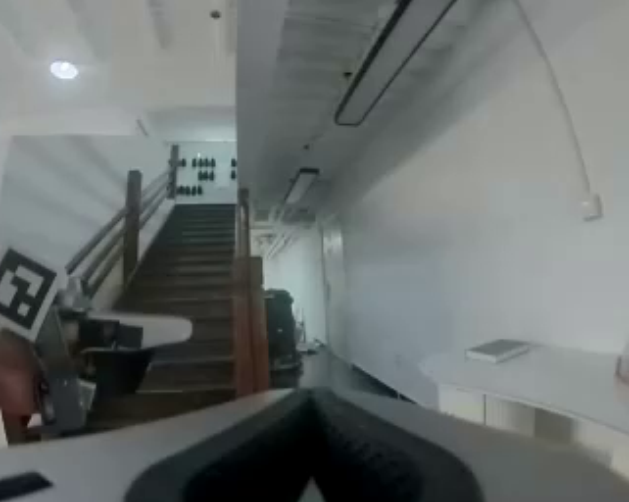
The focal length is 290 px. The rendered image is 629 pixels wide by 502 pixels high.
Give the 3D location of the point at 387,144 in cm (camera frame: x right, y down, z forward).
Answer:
(71.0, -103.9, 274.6)

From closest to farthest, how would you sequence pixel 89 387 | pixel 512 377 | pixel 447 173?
pixel 89 387 → pixel 512 377 → pixel 447 173

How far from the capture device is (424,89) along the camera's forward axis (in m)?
2.069

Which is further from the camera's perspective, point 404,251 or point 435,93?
point 404,251

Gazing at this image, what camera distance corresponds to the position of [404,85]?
220.6cm

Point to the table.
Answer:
(590, 387)

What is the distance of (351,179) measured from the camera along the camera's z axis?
369.3cm

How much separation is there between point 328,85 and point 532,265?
1.925m

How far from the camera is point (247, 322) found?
1.512 m

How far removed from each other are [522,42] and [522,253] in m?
1.104

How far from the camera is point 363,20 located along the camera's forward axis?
4.998ft

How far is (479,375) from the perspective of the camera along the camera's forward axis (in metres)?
1.001

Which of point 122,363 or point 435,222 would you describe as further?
point 435,222

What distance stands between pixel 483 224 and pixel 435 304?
0.731 metres

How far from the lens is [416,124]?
2225 mm

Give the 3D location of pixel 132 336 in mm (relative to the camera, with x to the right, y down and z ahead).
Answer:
(-164, 78, 237)

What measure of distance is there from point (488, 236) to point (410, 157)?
1.069 metres

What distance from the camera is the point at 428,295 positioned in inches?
85.48
